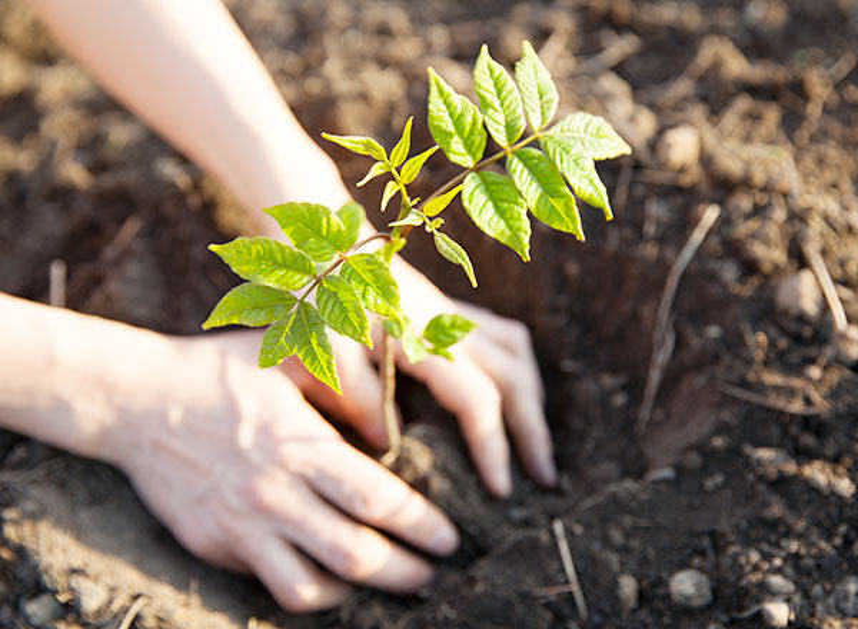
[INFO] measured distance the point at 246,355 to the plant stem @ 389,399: 87 mm
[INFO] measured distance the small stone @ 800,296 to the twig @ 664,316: 74 mm
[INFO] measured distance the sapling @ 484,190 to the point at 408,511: 222 mm
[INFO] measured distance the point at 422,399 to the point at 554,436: 80 mm
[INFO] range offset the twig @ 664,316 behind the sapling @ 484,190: 222 mm
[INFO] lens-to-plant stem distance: 637 mm
